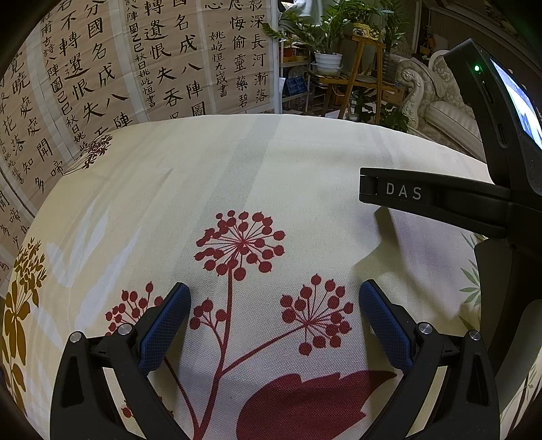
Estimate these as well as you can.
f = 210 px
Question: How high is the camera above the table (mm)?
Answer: The camera is at 111 mm.

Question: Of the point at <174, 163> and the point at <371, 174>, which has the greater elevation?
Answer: It's the point at <371, 174>.

